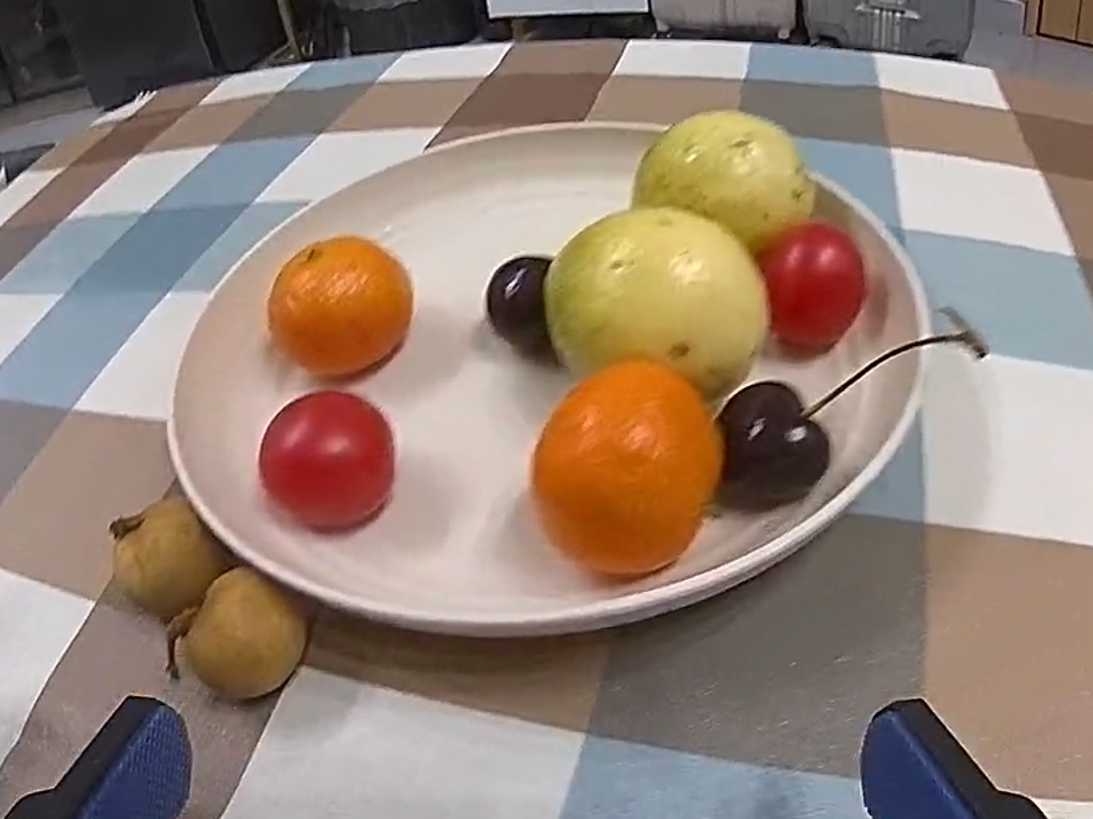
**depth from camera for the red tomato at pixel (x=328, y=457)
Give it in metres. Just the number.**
0.195

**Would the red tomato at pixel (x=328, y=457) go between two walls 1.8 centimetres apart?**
no

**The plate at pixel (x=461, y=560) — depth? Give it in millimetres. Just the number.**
201

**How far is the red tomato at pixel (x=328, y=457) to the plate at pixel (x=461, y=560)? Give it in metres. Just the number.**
0.041

